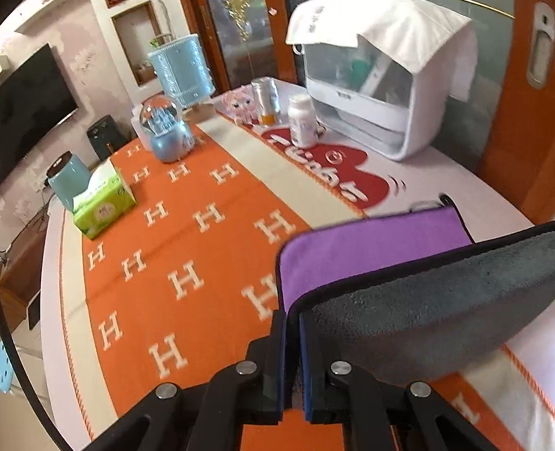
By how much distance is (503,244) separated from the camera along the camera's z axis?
0.131 metres

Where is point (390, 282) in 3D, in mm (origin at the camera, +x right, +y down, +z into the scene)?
(62, 31, 129)

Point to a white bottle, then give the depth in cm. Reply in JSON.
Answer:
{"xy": [302, 121], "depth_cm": 43.7}

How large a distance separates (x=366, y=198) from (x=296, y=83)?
574 millimetres

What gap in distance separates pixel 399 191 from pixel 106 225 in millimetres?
548

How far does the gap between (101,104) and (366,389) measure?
6.986 feet

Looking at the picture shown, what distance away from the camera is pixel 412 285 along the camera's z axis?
132 millimetres

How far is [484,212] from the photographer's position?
0.323 meters

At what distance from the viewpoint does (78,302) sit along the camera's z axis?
0.340 meters

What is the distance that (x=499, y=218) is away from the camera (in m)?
0.311

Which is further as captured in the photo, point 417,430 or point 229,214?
point 229,214

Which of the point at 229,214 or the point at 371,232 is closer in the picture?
the point at 371,232

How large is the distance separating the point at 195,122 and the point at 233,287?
53.2cm

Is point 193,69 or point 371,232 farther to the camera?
point 193,69

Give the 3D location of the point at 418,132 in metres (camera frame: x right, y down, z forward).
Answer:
(0.237, -0.165, 0.370)

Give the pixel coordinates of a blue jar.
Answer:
(67, 178)

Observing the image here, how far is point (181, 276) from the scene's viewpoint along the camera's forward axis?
1.113 feet

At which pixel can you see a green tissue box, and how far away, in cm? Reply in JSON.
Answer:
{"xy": [103, 203], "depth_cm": 41.7}

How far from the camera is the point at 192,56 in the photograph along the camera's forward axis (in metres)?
0.513

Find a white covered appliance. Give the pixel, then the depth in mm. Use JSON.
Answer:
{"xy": [376, 95], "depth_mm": 359}

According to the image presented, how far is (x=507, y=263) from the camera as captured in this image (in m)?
0.135

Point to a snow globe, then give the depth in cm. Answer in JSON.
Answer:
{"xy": [165, 131], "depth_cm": 49.4}
